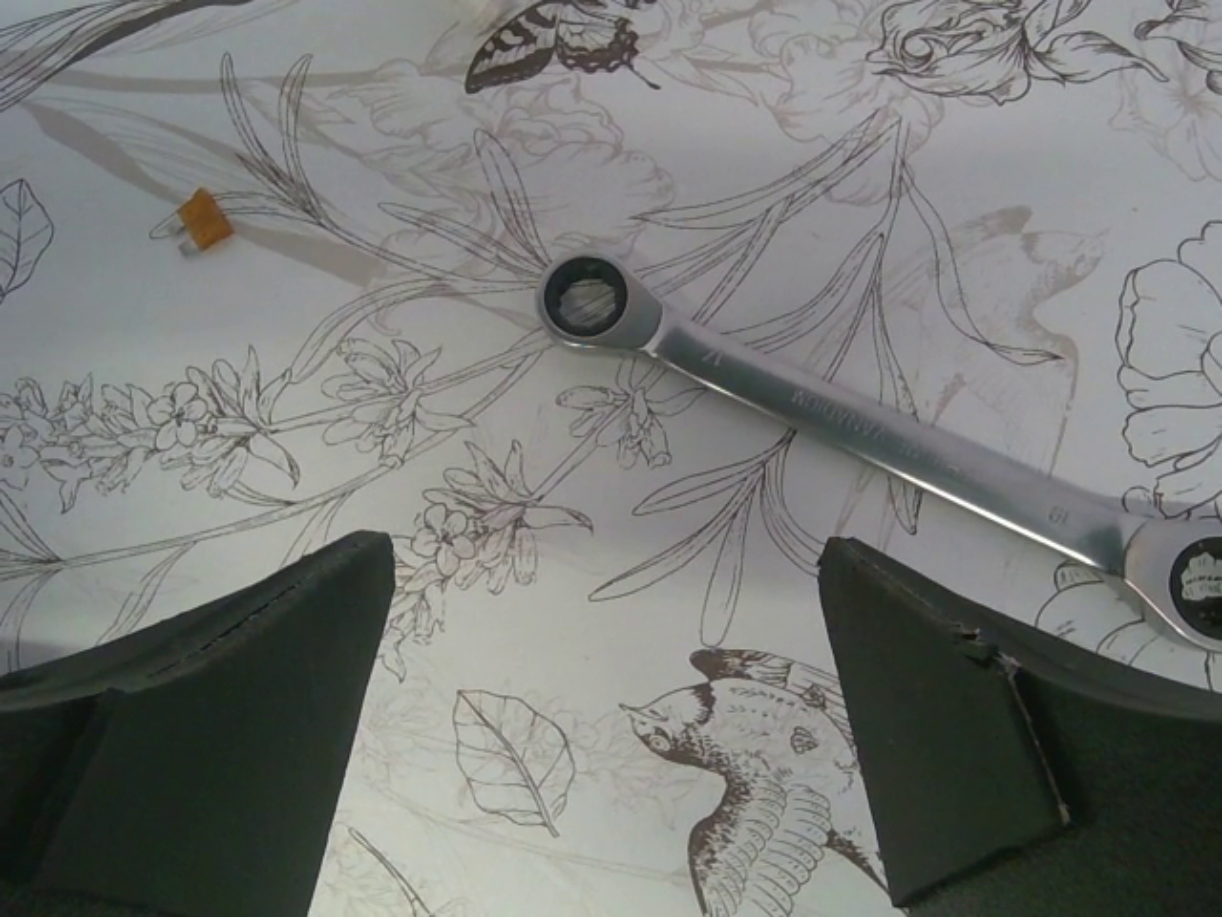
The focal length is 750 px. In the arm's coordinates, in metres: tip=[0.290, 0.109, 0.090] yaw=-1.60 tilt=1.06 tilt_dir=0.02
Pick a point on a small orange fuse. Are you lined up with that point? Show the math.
Small orange fuse: at (201, 220)
Going straight down, the gripper lands at: (622, 570)
Offset right in the picture: about -0.145 m
Offset up in the picture: about 0.120 m
Picture right, in the arm's axes = (cos(yaw), sin(yaw)) = (cos(-1.60), sin(-1.60)) = (-0.029, -1.000)
Picture up, in the arm's axes = (-sin(yaw), cos(yaw)) = (1.000, -0.029)
Move = offset right * picture right + offset up * picture up = -0.145 * (-0.029, -1.000) + 0.120 * (1.000, -0.029) = (0.124, 0.142) m
Target = tip + move = (0.290, 0.109) + (0.124, 0.142) = (0.414, 0.251) m
Distance to move = sqrt(0.124^2 + 0.142^2) = 0.189 m
Lined up (within 0.02 m)? 0.189 >= 0.02, so no
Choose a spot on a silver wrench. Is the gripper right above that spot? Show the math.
Silver wrench: at (1165, 562)
Going straight down, the gripper lands at: (622, 570)
Offset right in the picture: about 0.154 m
Offset up in the picture: about 0.001 m
Picture right, in the arm's axes = (cos(yaw), sin(yaw)) = (cos(-1.60), sin(-1.60)) = (-0.029, -1.000)
Picture up, in the arm's axes = (-sin(yaw), cos(yaw)) = (1.000, -0.029)
Move = offset right * picture right + offset up * picture up = 0.154 * (-0.029, -1.000) + 0.001 * (1.000, -0.029) = (-0.003, -0.154) m
Target = tip + move = (0.290, 0.109) + (-0.003, -0.154) = (0.287, -0.045) m
Distance to move = sqrt((-0.003)^2 + (-0.154)^2) = 0.154 m
Lined up (within 0.02 m)? 0.154 >= 0.02, so no
